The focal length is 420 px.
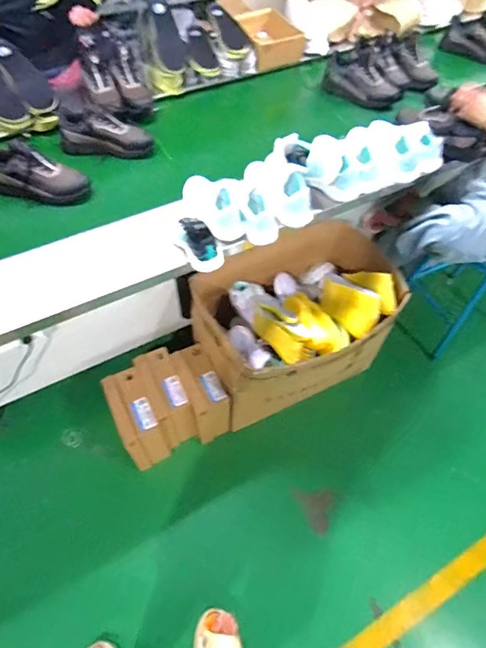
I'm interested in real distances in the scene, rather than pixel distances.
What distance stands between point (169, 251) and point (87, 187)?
366 mm

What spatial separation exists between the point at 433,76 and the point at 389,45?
0.708 ft

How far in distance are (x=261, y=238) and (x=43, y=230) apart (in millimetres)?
731

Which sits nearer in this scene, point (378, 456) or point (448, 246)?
point (448, 246)

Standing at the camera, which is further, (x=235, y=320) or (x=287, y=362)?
(x=235, y=320)

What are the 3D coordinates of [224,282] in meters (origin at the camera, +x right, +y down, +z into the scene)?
(-0.076, -0.171, 1.749)

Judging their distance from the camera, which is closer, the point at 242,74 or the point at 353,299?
the point at 353,299

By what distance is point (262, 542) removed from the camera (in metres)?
1.48

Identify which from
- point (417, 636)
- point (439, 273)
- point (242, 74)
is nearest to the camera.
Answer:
point (417, 636)

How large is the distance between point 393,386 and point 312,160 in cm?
103.2

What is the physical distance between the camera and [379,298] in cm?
132.3

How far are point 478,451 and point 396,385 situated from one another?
383 mm

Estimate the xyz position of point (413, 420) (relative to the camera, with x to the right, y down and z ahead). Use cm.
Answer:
(67.6, 38.3, 167.0)

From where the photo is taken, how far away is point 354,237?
1.64m

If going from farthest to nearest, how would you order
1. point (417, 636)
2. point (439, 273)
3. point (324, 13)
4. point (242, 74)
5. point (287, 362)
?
1. point (439, 273)
2. point (324, 13)
3. point (242, 74)
4. point (417, 636)
5. point (287, 362)

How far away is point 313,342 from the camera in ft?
4.16

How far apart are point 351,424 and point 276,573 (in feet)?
1.95

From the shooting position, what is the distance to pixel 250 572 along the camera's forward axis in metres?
1.42

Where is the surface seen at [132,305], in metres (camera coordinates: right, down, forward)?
(-0.371, -0.061, 1.421)

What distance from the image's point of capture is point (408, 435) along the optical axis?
162.4 centimetres

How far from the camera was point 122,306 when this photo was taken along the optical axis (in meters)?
1.40

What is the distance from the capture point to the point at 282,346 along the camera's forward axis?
1.31m

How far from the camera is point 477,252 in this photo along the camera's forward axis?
1359 millimetres
